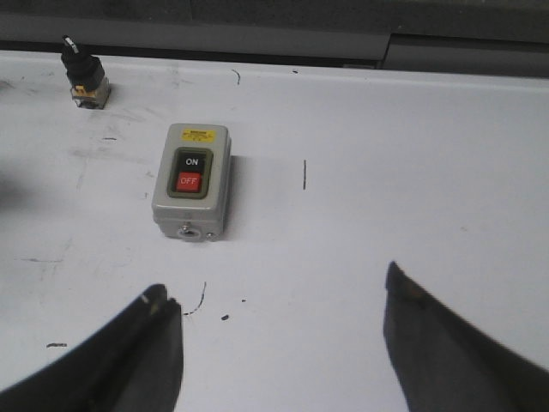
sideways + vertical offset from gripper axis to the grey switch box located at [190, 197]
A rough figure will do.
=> In the tool frame, pointing the fingers straight at the grey switch box located at [190, 197] calls for a shift of 3 in left and 2 in down.
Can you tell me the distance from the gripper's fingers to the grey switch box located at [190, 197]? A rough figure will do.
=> From the fingertips, the distance to the grey switch box located at [190, 197] comes to 9 in.
